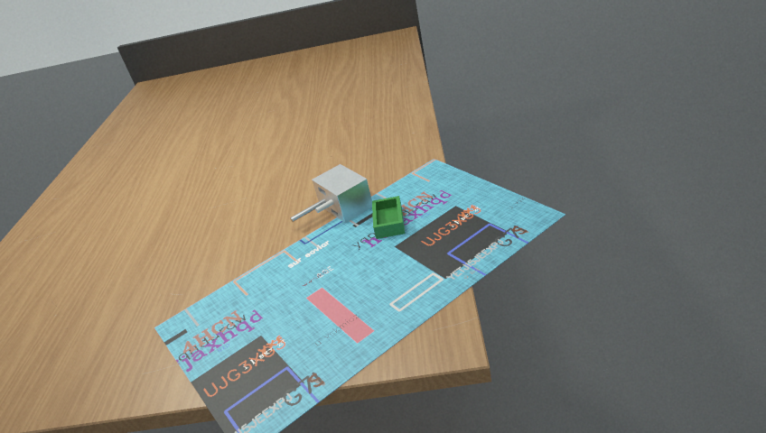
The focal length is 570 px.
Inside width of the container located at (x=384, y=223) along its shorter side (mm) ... 34
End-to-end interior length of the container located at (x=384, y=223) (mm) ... 64
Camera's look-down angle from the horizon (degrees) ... 35
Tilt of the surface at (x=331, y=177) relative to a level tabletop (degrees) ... 0
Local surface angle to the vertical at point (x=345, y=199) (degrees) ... 0
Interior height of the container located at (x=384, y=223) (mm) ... 17
